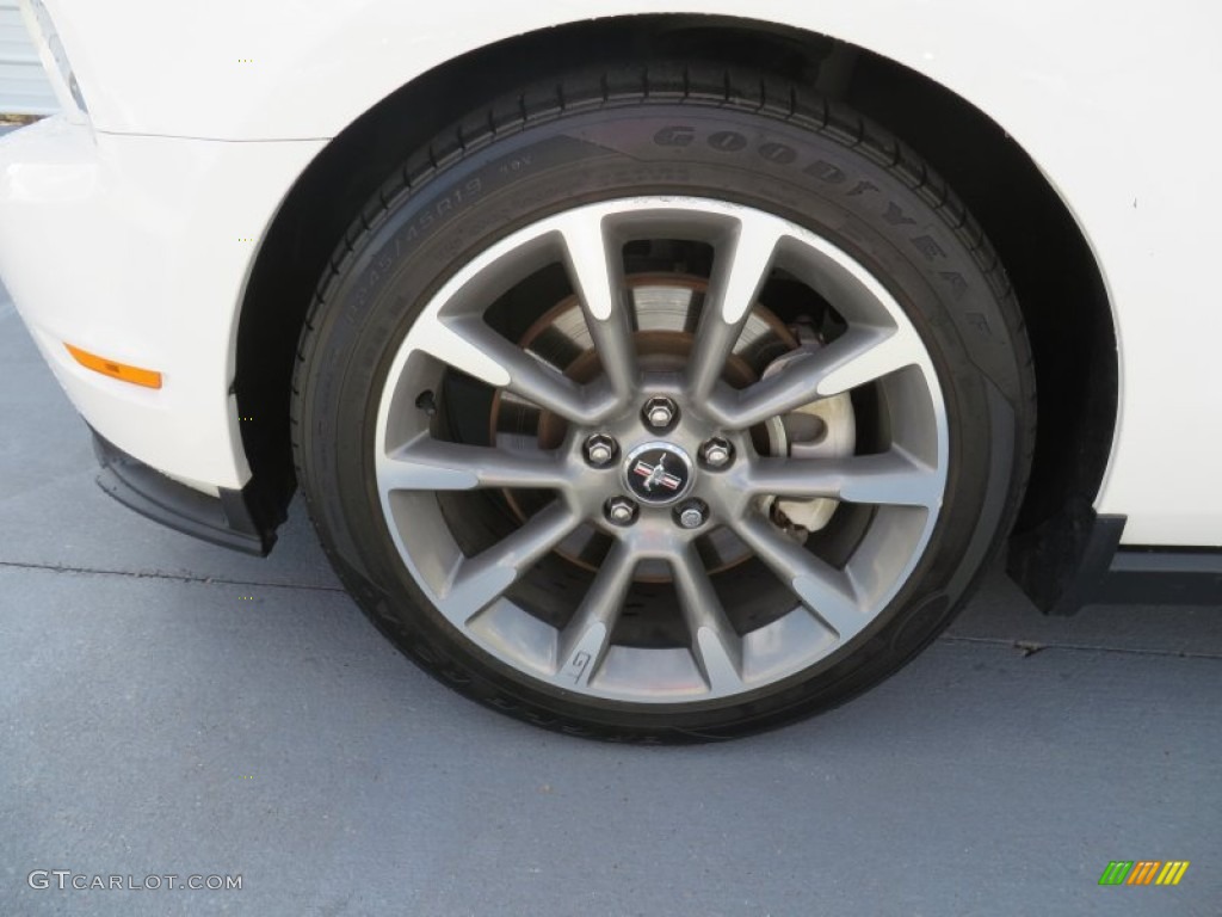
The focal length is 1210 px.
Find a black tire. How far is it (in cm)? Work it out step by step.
Pixel: (696, 161)
Opposite edges: (304, 345), (1025, 339)
Apparent size = √((1025 - 304)² + (345 - 339)²) = 721 px
Physical size ≈ 64.5 cm
Depth = focal length × physical size / apparent size = 1210 × 64.5 / 721 = 108.2 cm
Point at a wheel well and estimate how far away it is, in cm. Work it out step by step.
Pixel: (723, 41)
Opposite edges: (290, 199), (1090, 254)
Apparent size = √((1090 - 290)² + (254 - 199)²) = 802 px
Physical size ≈ 76.0 cm
Depth = focal length × physical size / apparent size = 1210 × 76.0 / 802 = 114.7 cm
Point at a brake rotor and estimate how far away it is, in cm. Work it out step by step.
Pixel: (654, 355)
Opposite edges: (507, 502), (757, 303)
Apparent size = √((757 - 507)² + (502 - 303)²) = 320 px
Physical size ≈ 33.1 cm
Depth = focal length × physical size / apparent size = 1210 × 33.1 / 320 = 125.2 cm
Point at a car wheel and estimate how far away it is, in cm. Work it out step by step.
Pixel: (660, 407)
Opposite edges: (294, 419), (1032, 389)
Apparent size = √((1032 - 294)² + (419 - 389)²) = 739 px
Physical size ≈ 71.4 cm
Depth = focal length × physical size / apparent size = 1210 × 71.4 / 739 = 116.9 cm
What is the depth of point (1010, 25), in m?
0.969
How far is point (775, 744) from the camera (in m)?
1.308
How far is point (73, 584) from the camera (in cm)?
152.0
